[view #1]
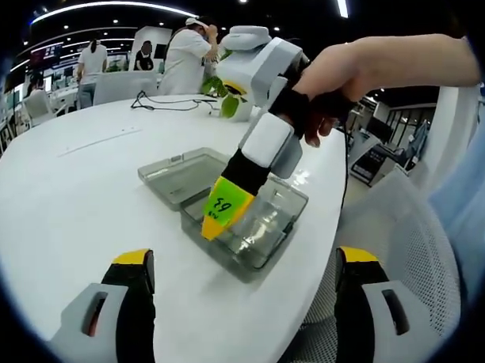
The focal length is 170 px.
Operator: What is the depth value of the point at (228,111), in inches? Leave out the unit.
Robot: 24.7
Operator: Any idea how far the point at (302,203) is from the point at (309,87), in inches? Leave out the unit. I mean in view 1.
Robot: 7.0
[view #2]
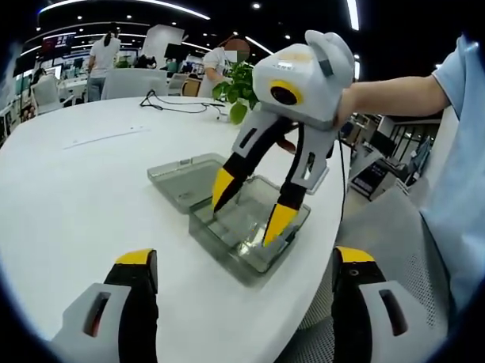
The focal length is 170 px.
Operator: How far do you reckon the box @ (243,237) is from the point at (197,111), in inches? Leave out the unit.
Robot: 27.8
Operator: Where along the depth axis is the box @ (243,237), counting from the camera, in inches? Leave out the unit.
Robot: 9.2
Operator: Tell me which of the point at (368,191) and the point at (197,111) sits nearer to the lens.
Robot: point at (197,111)
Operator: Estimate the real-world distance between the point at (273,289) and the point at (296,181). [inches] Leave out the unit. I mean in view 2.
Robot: 5.5
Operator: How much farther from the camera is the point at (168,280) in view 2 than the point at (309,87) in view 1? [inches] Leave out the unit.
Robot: 1.7
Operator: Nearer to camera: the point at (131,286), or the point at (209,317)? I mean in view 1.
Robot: point at (131,286)
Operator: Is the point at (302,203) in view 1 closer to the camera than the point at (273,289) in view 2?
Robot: no
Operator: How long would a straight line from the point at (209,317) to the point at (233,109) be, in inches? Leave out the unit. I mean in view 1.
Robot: 25.8
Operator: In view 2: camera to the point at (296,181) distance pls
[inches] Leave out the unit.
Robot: 5.7
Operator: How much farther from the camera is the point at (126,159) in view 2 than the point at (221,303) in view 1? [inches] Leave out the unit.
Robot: 6.2
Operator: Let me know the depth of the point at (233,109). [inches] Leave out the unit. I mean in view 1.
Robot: 24.6
